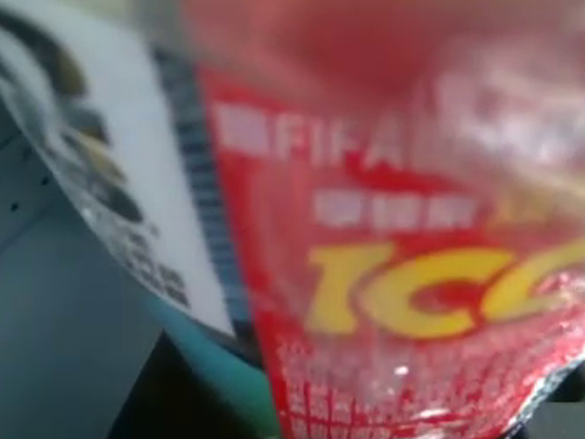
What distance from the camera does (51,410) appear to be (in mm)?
281

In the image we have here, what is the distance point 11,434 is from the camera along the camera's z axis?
0.28 meters

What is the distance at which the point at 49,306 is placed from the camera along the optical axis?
31.6 cm

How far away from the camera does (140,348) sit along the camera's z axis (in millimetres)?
302

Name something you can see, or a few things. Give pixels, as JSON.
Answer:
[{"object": "can", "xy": [446, 249]}]

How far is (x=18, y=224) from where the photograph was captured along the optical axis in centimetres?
34.7

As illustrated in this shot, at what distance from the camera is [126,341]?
30.4 centimetres

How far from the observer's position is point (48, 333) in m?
0.31
